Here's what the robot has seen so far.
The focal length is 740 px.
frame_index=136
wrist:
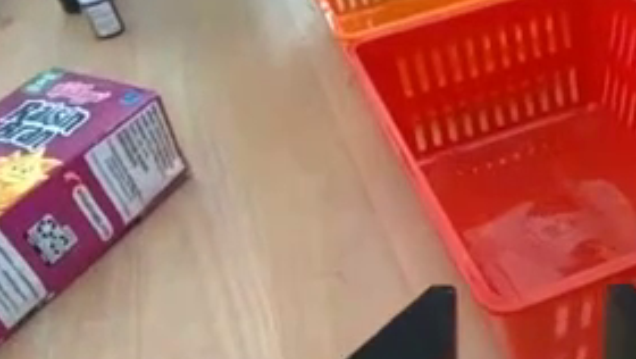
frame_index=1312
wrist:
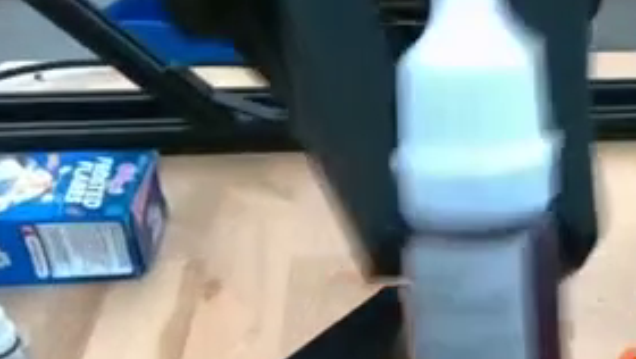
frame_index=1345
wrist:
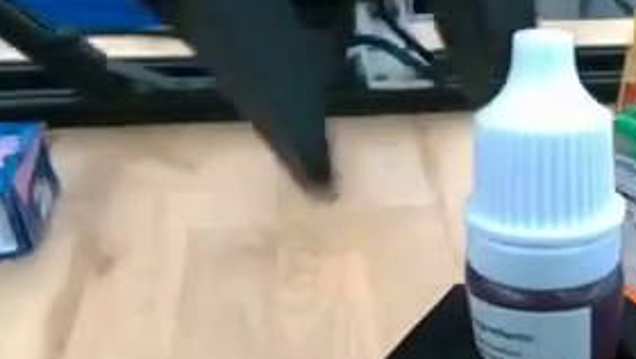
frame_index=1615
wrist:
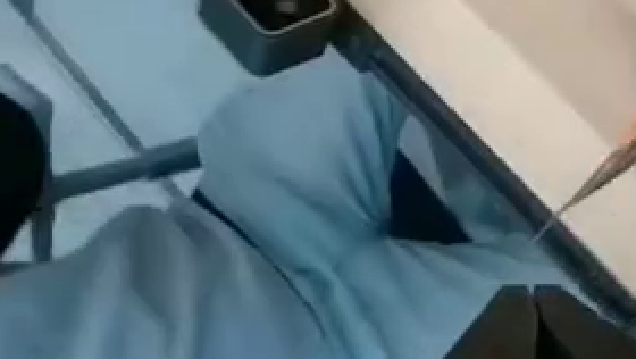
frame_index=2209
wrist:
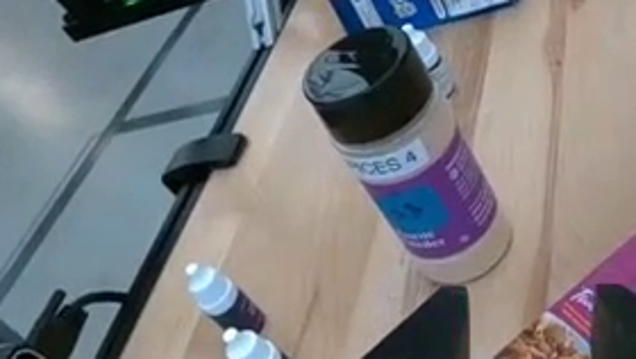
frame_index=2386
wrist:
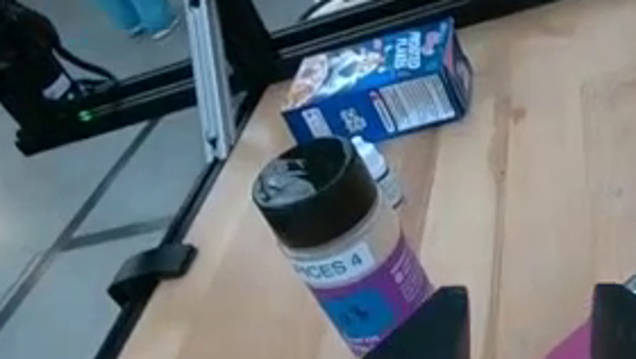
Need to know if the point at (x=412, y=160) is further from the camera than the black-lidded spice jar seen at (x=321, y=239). yes
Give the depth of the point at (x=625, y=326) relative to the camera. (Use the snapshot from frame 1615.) Depth: 29.6 centimeters.
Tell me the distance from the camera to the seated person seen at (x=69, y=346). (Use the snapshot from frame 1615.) Maybe 66.7 centimeters.
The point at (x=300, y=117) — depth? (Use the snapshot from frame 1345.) 9.6 centimeters or so.
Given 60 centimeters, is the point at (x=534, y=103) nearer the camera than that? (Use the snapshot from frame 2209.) yes
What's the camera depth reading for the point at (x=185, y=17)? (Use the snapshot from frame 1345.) Roughly 10.9 centimeters.
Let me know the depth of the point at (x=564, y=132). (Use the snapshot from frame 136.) Maybe 34.5 centimeters.
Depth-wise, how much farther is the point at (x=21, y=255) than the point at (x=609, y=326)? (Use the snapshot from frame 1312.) My estimate is 6.1 centimeters.
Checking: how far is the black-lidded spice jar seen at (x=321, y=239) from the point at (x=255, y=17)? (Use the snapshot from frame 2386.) I'd say 40.9 centimeters.
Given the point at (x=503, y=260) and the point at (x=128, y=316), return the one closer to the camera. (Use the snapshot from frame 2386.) The point at (x=503, y=260) is closest.
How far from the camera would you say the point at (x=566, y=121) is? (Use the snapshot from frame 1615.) About 28.0 centimeters.
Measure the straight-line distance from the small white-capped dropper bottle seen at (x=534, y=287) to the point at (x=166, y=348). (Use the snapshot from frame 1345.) About 29.7 centimeters, straight-line.
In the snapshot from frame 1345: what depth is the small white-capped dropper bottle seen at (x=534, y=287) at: Its depth is about 7.4 centimeters.
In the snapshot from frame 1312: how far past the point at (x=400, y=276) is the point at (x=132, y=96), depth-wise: About 50.3 centimeters.
